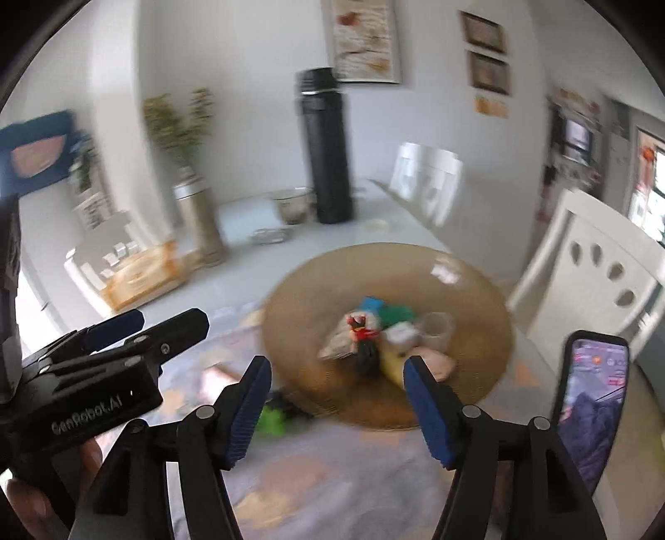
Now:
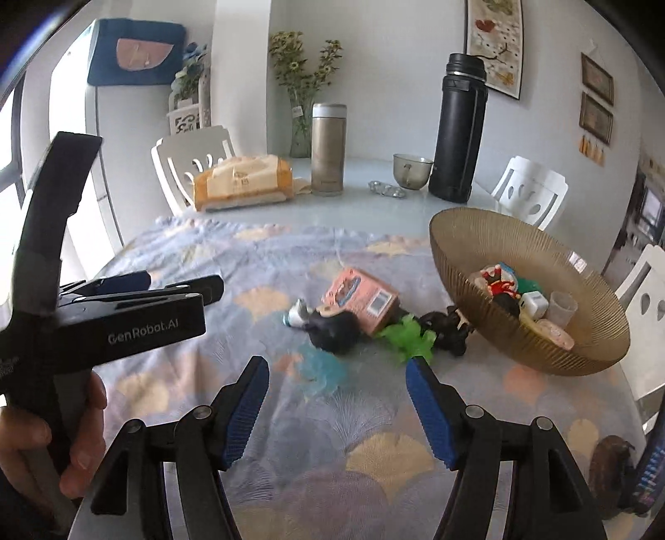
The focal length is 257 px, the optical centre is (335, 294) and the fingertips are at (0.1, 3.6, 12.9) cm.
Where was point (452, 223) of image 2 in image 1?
[309, 276]
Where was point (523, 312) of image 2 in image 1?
[386, 351]
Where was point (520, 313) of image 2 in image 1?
[381, 356]
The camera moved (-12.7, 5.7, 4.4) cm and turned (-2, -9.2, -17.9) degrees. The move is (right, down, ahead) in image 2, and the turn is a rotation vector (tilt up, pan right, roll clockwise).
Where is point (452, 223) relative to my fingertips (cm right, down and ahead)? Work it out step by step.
In image 1: (309, 276)
Lens distortion: too large to triangulate
Estimated depth ≈ 28.0 cm
Right of the camera ≈ 14.2 cm
Down from the camera ≈ -8.7 cm
From the fingertips = (right, down, depth) - fingertips = (14.2, -8.7, 28.0) - (0.1, 3.6, 12.9) = (14.1, -12.3, 15.1) cm
Between the fingers? no
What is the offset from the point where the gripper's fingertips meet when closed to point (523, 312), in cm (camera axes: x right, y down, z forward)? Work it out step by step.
In image 1: (386, 351)
Lens distortion: too large to triangulate
Estimated depth ≈ 22.7 cm
Right of the camera ≈ 20.8 cm
Down from the camera ≈ 1.9 cm
From the fingertips = (right, down, depth) - fingertips = (20.8, 1.9, 22.7) - (0.1, 3.6, 12.9) = (20.7, -1.7, 9.8) cm
Between the fingers? no
